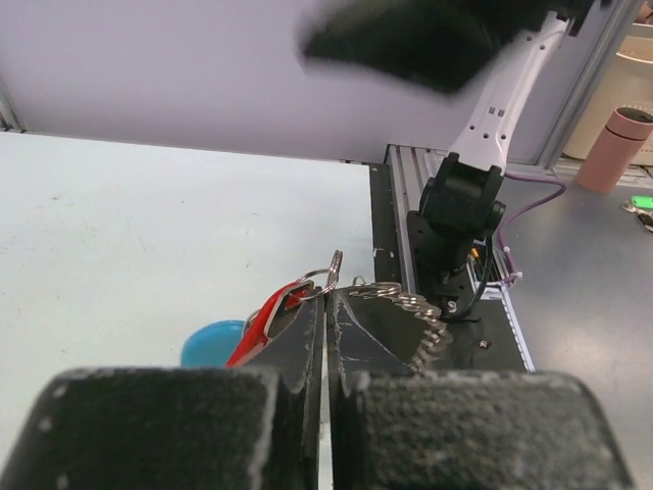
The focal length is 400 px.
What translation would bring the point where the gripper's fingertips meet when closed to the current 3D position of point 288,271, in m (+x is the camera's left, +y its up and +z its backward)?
(0.051, -0.012, -0.360)

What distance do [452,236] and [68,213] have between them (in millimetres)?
519

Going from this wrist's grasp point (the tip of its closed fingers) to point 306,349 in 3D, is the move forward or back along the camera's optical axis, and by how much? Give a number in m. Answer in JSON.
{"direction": "back", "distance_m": 0.061}

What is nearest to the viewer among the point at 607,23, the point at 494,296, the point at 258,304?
the point at 258,304

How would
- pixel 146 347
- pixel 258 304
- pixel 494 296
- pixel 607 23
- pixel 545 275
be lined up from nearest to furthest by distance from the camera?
pixel 146 347
pixel 258 304
pixel 494 296
pixel 545 275
pixel 607 23

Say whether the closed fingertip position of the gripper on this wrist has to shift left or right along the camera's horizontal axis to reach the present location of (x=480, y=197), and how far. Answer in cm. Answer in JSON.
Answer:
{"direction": "right", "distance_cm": 16.0}

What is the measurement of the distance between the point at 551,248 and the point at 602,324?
13.7 cm

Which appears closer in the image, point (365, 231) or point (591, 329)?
point (591, 329)

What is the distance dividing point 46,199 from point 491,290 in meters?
0.64

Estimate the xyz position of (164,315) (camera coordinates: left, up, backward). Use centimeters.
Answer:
(18.4, -7.6, -44.2)

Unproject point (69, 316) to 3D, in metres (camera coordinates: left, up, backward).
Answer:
(0.284, -0.075, -0.431)

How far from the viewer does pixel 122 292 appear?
462 mm

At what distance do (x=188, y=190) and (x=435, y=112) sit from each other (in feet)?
1.50

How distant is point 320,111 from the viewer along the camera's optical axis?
2.403ft

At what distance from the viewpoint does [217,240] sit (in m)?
0.54

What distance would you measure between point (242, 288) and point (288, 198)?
0.20 meters

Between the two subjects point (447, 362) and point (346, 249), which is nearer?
point (447, 362)

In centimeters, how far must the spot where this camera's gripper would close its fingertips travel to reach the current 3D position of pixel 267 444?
11.4

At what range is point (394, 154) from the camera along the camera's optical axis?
0.75 meters

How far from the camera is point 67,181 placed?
0.61 meters

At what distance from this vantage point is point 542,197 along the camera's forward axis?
0.69 m

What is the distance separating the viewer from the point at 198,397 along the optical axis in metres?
0.03

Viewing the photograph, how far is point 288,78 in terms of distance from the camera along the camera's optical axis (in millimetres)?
695

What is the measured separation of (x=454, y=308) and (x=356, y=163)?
1.237ft

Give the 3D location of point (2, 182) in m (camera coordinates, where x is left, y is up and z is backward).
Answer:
(0.492, 0.099, -0.593)

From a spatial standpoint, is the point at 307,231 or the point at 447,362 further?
the point at 307,231

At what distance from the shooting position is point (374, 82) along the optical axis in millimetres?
696
